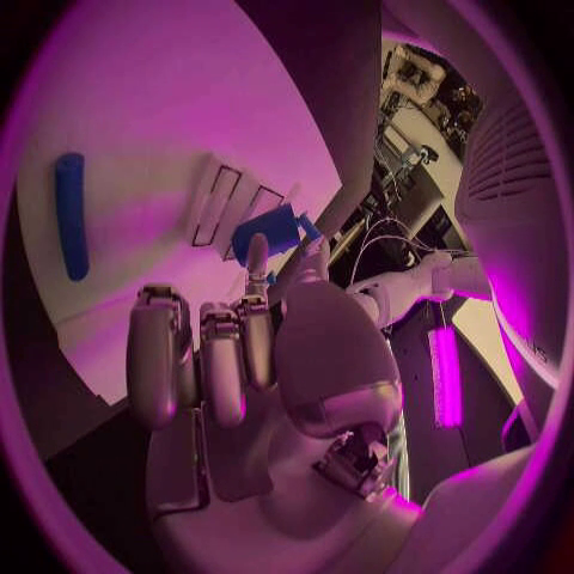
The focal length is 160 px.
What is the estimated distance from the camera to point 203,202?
93 millimetres

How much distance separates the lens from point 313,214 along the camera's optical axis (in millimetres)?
288

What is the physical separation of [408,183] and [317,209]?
4.663ft

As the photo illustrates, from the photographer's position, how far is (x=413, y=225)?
100.9cm

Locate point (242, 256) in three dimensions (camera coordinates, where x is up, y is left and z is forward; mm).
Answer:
(22, 37, 139)

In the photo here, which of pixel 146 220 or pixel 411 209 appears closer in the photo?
pixel 146 220

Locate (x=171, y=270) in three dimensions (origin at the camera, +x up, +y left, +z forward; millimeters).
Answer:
(11, 98, 121)

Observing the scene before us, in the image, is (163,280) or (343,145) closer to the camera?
(163,280)

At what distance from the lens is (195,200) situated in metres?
0.096

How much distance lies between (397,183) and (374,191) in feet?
2.936

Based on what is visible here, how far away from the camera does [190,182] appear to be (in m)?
0.085

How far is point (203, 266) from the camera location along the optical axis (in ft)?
0.506

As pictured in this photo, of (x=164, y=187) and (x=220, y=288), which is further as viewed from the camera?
(x=220, y=288)

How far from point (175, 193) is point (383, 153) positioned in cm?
190.2

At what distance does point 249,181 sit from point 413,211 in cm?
148.4

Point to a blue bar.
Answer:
(71, 214)

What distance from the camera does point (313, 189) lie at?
0.216m

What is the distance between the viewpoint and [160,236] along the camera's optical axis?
0.092 metres
